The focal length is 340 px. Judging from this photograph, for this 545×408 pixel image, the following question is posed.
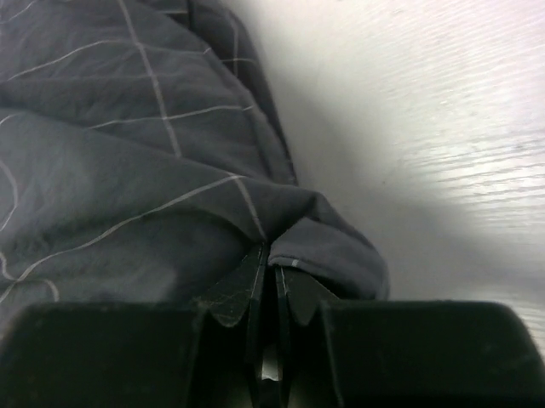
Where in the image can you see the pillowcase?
(332, 246)

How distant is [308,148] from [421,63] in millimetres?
91

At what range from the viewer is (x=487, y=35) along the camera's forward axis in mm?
173

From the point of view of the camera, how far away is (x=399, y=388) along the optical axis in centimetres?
3.2

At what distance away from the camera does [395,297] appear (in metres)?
0.22

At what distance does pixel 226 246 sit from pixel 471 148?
14.0 centimetres

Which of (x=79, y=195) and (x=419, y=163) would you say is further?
(x=419, y=163)

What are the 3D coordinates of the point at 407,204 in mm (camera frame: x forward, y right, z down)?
(207, 80, -1)

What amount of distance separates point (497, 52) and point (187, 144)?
0.521 feet

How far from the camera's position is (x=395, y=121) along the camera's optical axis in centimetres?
20.8

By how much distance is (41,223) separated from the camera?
0.13m

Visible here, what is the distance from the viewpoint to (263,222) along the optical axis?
0.13 meters

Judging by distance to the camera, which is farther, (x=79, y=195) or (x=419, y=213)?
(x=419, y=213)

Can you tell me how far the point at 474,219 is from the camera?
18.2cm

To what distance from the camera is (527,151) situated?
0.16 meters

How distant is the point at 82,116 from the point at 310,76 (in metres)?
0.16

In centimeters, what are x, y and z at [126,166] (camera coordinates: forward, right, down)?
(13.1, -5.7, -1.5)
